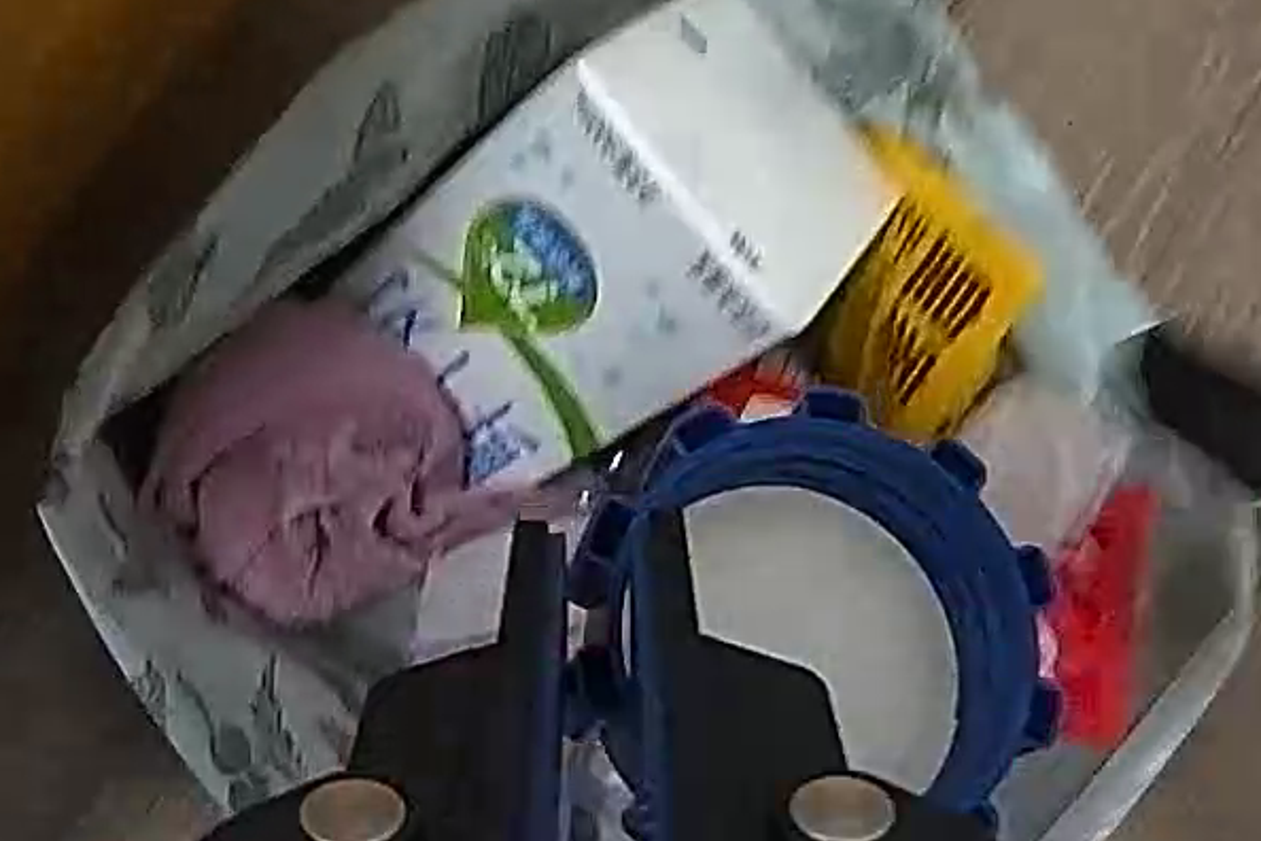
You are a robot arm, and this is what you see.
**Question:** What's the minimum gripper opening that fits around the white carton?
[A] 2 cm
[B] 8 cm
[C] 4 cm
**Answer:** [B]

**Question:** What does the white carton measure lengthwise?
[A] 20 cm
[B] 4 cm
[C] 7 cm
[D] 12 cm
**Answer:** [D]

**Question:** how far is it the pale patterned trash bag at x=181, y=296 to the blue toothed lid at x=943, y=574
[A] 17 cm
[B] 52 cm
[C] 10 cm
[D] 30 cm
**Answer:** [A]

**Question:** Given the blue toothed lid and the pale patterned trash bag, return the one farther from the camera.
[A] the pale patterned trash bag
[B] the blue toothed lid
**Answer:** [A]

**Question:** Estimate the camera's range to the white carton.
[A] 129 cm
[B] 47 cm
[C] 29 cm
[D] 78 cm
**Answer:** [C]

